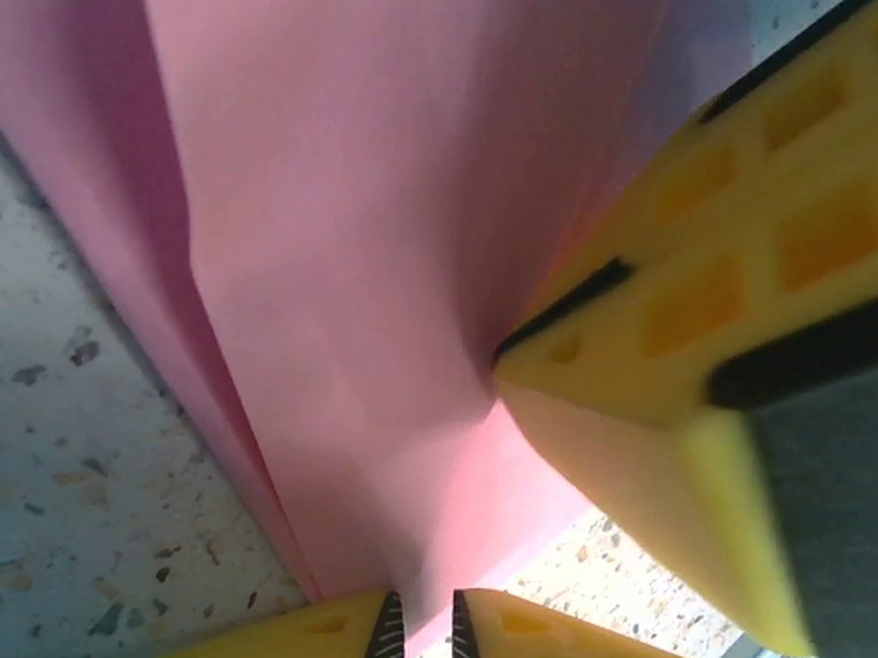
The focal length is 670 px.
From the fingertips, how would one move along the gripper's axes to arrive at the pink paper at (379, 275) (meters)? -> left 0.005 meters / up 0.049 meters / forward 0.004 meters
